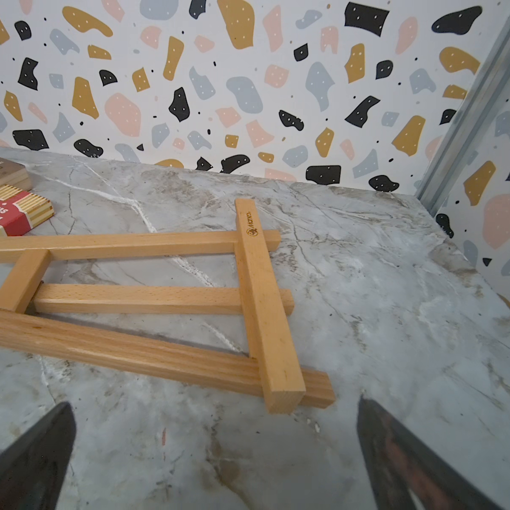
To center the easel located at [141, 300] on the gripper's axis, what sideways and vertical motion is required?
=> Aligning the claw with the easel located at [141, 300] in gripper coordinates takes 0.064 meters left and 0.051 meters down.
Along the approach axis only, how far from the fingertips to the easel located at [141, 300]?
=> Along the tool axis, the easel located at [141, 300] sits beyond the tool tip by 0.133 meters.
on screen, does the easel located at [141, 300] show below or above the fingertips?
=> In the photo, the easel located at [141, 300] is above the fingertips.
